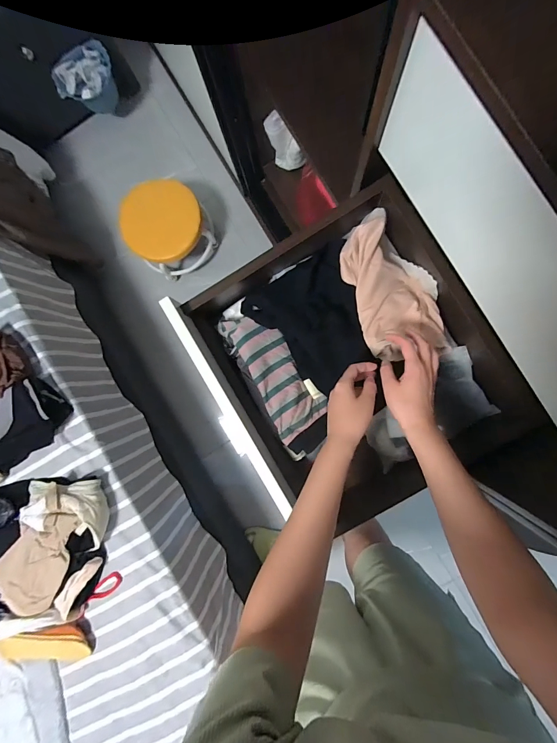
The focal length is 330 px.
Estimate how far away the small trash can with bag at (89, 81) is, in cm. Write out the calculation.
Edge pixels: (94, 38), (94, 113)
Actual span ≈ 24.3 cm
Span in pixels = 113 - 38 = 75 px
Depth = focal length × actual span / span in pixels = 330 × 24.3 / 75 = 106.9 cm
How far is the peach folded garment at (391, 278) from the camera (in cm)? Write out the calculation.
Edge pixels: (383, 209), (436, 350)
Actual span ≈ 24.9 cm
Span in pixels = √((436 - 383)² + (350 - 209)²) = 151 px
Depth = focal length × actual span / span in pixels = 330 × 24.9 / 151 = 54.4 cm
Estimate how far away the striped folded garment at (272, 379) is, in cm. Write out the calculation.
Edge pixels: (242, 316), (318, 445)
Actual span ≈ 25.1 cm
Span in pixels = √((318 - 242)² + (445 - 316)²) = 150 px
Depth = focal length × actual span / span in pixels = 330 × 25.1 / 150 = 55.2 cm
